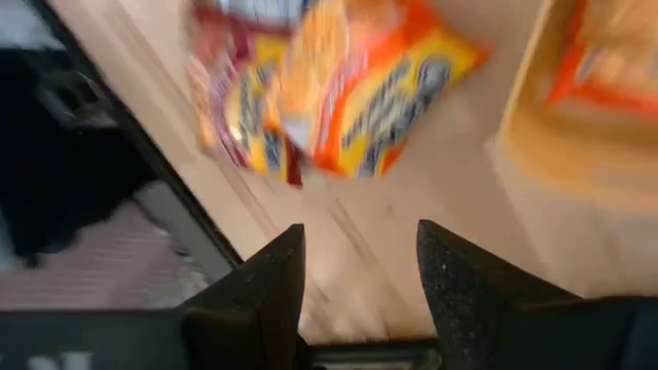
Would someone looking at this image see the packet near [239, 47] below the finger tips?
No
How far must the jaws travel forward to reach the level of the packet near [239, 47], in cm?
~20.4 centimetres
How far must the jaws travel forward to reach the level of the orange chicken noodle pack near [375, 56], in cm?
~12.1 centimetres
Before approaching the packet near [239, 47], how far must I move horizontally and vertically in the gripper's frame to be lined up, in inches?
Left: 3.4 inches, up: 2.6 inches
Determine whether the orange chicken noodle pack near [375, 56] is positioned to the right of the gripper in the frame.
Yes
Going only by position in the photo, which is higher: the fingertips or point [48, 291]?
The fingertips
